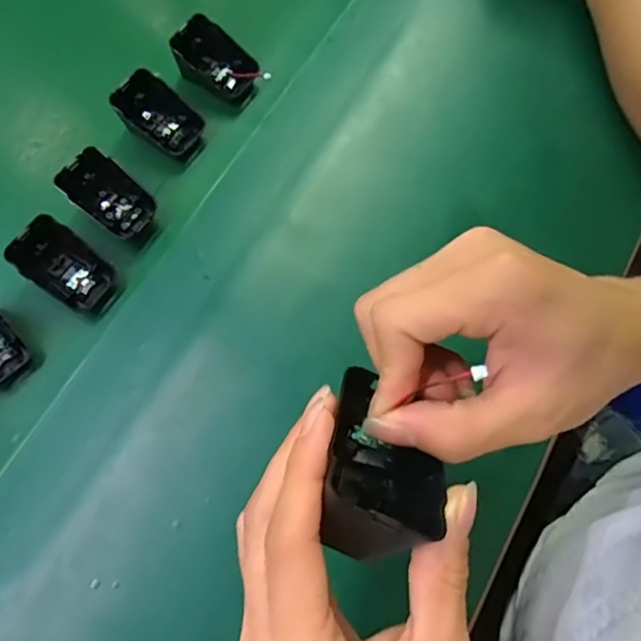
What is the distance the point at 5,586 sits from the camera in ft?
1.057

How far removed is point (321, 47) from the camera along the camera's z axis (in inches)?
17.86

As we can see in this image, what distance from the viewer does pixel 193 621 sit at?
31.6 centimetres

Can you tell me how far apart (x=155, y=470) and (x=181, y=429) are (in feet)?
0.100

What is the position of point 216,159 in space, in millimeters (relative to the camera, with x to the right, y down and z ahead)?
(-87, -133, 441)

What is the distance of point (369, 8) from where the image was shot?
0.478 meters

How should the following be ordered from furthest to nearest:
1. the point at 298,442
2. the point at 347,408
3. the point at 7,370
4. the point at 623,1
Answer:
1. the point at 623,1
2. the point at 7,370
3. the point at 347,408
4. the point at 298,442

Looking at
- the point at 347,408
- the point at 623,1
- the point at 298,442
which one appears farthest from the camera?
the point at 623,1

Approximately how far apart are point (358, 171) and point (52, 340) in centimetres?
26.4

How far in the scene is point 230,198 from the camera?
0.406 m

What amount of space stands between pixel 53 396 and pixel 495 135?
38.6 cm

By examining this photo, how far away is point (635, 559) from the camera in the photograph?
344 millimetres

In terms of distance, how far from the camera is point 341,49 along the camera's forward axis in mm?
459

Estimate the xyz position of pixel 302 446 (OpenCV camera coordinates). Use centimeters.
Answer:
(-0.7, 4.3, 18.8)

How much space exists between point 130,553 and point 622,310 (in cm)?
30.0

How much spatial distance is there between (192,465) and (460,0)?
466 millimetres

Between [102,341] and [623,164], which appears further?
[623,164]

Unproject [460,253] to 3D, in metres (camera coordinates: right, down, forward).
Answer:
(0.051, -0.025, 0.202)

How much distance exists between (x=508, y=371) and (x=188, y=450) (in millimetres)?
228

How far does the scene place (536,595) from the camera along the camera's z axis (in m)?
0.392

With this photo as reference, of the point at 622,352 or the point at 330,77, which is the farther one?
the point at 330,77

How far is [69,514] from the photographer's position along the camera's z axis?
337 mm

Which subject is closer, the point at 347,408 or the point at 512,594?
the point at 347,408
